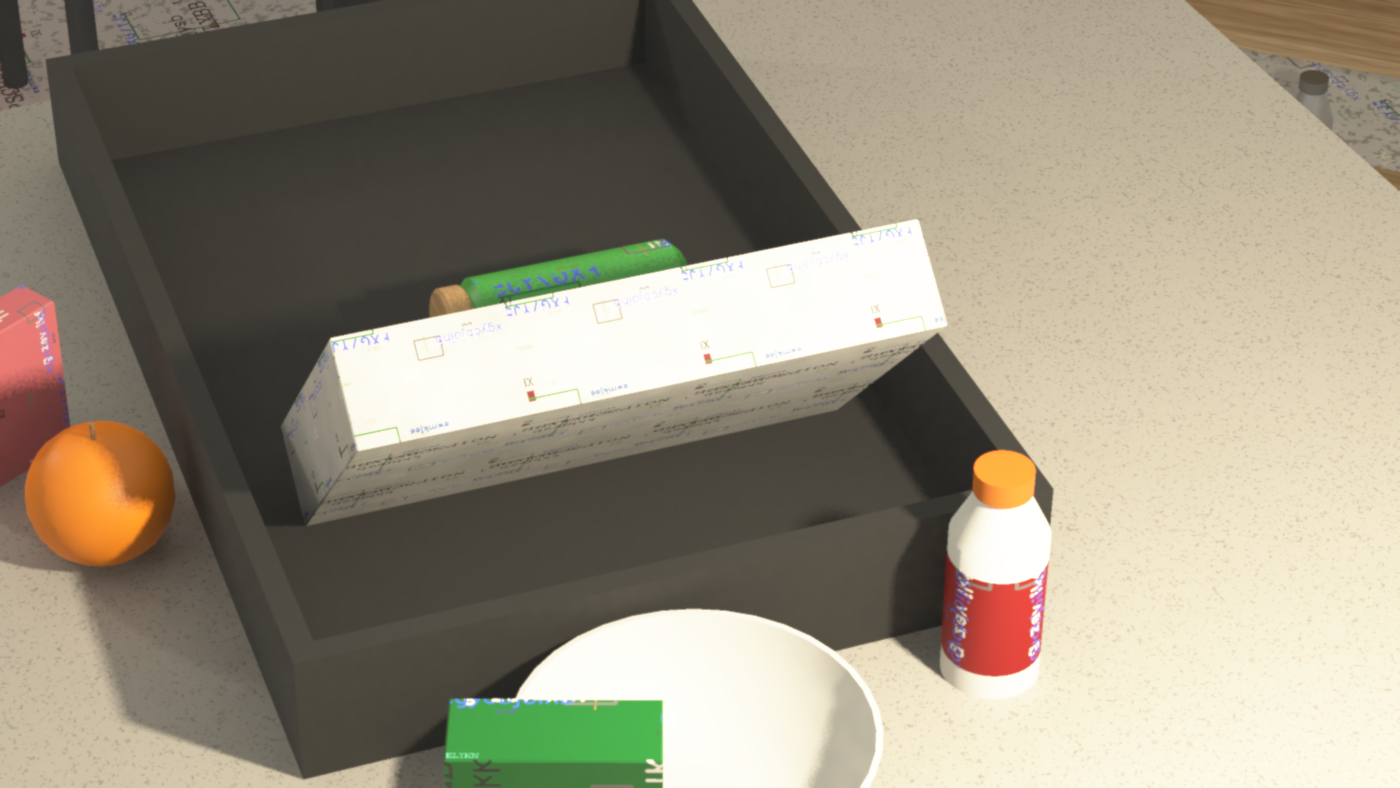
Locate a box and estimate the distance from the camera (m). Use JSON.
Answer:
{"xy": [606, 370], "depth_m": 1.612}

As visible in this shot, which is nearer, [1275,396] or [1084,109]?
[1275,396]

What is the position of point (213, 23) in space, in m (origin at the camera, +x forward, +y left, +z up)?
(3.783, 0.562, 0.428)

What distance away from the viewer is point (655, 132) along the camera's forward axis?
2087 millimetres

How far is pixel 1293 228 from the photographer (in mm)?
2008

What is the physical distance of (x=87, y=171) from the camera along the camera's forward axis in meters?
1.929

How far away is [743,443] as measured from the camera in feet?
5.984

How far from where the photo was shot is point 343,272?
195.7cm

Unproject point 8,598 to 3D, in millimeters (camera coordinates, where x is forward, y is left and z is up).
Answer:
(1716, 362, -107)

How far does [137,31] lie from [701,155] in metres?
1.841

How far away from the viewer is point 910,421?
5.963 feet

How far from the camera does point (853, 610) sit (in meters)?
1.675

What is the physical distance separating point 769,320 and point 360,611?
268mm

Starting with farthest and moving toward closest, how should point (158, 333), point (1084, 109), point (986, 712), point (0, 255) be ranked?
1. point (1084, 109)
2. point (0, 255)
3. point (158, 333)
4. point (986, 712)

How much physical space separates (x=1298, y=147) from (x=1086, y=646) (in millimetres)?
518

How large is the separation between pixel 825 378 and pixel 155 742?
39.5 cm

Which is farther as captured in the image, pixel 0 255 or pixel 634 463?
pixel 0 255

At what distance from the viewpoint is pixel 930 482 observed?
1.797 m
